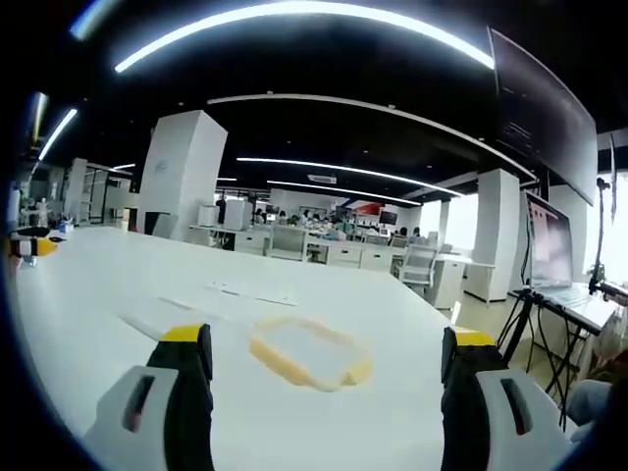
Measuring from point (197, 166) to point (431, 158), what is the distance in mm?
4524

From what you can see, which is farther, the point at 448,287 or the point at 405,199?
the point at 405,199

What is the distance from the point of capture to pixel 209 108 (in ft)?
8.762

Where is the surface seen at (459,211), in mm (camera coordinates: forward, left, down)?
(5054, -3887, -802)

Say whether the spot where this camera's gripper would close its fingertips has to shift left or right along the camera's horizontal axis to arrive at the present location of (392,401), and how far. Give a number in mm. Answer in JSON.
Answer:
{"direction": "right", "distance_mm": 82}

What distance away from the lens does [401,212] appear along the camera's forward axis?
510.5cm

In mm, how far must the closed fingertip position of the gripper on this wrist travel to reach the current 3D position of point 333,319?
388

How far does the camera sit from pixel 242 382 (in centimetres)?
22.1

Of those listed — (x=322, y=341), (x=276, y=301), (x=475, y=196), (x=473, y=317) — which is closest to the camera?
(x=322, y=341)

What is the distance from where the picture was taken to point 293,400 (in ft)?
0.680

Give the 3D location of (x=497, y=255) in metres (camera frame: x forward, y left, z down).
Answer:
(2.943, -3.277, 0.314)

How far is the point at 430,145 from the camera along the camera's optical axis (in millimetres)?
3306

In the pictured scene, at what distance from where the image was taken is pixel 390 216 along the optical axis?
4839 millimetres

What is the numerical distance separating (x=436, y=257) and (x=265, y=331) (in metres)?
2.622

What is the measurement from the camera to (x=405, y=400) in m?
0.211

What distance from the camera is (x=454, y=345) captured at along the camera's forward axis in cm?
7.6

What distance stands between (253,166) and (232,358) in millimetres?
5578

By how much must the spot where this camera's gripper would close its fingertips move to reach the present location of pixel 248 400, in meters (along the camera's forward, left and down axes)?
(0.061, 0.108, 0.148)

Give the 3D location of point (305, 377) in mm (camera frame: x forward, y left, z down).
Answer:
(256, 29, 204)

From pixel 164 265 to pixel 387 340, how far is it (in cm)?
80.2

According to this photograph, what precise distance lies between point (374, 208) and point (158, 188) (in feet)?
15.486

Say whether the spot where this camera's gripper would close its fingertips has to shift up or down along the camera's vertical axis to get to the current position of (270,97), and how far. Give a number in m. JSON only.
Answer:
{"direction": "up", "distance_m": 2.127}

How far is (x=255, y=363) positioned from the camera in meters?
0.271

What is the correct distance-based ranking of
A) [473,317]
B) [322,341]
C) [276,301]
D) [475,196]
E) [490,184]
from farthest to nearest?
[475,196] → [490,184] → [473,317] → [276,301] → [322,341]

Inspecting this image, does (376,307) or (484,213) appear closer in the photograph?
(376,307)

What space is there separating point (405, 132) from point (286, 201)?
128.00 inches
